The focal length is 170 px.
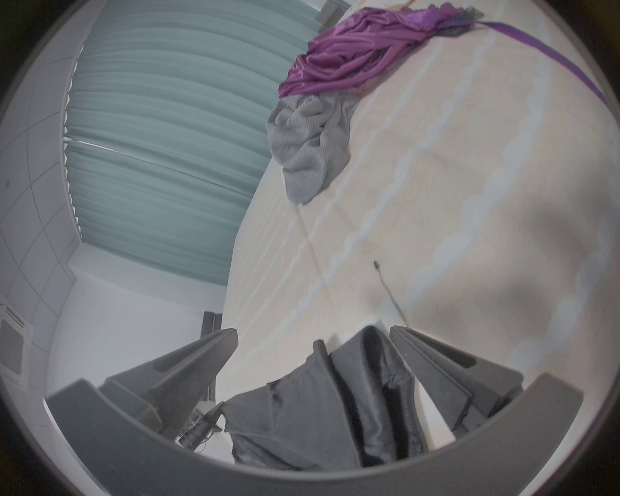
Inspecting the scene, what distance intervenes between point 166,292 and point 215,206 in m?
1.532

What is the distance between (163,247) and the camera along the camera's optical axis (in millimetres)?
1738

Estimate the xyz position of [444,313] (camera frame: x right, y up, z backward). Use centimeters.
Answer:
(8.1, -3.9, -7.9)

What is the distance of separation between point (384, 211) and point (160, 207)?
7.019 feet

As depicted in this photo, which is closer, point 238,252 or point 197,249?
point 238,252

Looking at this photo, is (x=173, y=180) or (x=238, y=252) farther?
(x=173, y=180)

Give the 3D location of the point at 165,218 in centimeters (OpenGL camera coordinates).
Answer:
(-161.7, 33.4, -150.0)

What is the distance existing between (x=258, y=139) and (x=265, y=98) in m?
0.333

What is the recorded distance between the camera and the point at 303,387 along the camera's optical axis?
146mm

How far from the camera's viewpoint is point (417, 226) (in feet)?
0.361

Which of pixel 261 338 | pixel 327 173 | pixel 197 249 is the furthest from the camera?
pixel 197 249

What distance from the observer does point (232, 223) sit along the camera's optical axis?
173.8 centimetres

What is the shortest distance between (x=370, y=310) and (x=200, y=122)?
64.82 inches

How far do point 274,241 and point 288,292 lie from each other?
16.5 cm

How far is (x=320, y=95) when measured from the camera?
0.734 feet

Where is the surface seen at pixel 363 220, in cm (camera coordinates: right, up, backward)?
(5.4, 2.8, -16.1)

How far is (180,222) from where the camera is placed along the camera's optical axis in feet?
5.213

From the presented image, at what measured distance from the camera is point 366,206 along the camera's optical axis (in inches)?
6.35

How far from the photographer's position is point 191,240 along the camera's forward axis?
5.834ft

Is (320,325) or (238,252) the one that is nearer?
(320,325)

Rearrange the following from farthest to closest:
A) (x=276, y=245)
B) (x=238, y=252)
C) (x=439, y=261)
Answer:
1. (x=238, y=252)
2. (x=276, y=245)
3. (x=439, y=261)

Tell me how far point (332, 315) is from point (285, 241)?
0.652 feet

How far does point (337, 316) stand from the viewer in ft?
0.508
